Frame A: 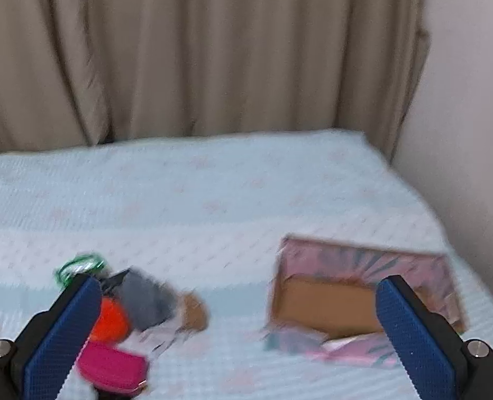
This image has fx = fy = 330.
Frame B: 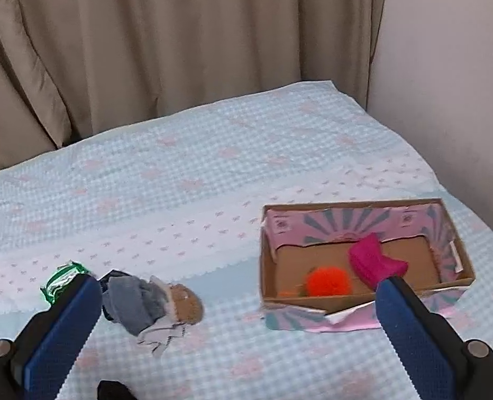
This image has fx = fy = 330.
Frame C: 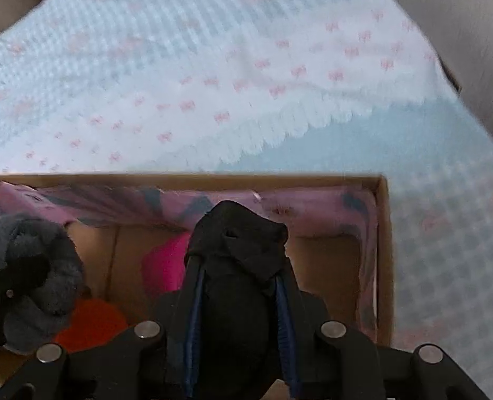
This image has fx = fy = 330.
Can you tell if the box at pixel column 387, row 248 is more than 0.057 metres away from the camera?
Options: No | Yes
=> Yes
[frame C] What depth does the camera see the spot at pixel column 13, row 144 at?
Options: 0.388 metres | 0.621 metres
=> 0.388 metres
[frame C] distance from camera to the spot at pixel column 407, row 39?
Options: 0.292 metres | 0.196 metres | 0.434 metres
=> 0.292 metres
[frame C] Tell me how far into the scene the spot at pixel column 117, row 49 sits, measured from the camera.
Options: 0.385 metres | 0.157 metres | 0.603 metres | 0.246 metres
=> 0.385 metres
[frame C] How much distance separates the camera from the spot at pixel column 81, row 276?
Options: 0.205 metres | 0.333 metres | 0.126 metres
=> 0.205 metres
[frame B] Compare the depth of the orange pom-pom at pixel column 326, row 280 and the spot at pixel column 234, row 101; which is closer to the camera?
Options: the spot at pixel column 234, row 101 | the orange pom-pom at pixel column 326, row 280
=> the orange pom-pom at pixel column 326, row 280
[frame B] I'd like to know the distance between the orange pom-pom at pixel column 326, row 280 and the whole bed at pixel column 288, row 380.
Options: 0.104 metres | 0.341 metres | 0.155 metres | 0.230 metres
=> 0.155 metres
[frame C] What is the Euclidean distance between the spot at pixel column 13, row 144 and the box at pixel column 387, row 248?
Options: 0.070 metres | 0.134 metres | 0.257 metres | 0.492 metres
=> 0.492 metres
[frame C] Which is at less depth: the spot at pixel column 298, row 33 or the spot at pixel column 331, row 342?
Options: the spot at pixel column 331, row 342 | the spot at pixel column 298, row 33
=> the spot at pixel column 331, row 342
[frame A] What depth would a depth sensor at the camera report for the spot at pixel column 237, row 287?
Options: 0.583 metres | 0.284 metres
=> 0.583 metres
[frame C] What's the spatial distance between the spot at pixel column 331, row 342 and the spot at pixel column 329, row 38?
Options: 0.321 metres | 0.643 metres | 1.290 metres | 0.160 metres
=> 0.321 metres
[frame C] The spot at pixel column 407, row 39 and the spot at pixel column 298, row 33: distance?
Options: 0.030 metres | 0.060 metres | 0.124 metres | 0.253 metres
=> 0.124 metres
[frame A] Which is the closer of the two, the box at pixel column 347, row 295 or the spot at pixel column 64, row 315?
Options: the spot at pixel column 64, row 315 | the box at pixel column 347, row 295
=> the spot at pixel column 64, row 315
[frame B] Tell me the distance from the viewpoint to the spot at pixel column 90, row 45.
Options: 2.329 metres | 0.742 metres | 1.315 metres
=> 0.742 metres
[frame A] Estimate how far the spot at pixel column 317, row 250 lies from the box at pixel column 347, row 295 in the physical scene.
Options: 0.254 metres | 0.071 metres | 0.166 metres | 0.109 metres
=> 0.109 metres
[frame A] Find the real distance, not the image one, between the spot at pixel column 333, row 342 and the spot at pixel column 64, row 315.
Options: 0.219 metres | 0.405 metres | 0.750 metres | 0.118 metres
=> 0.405 metres
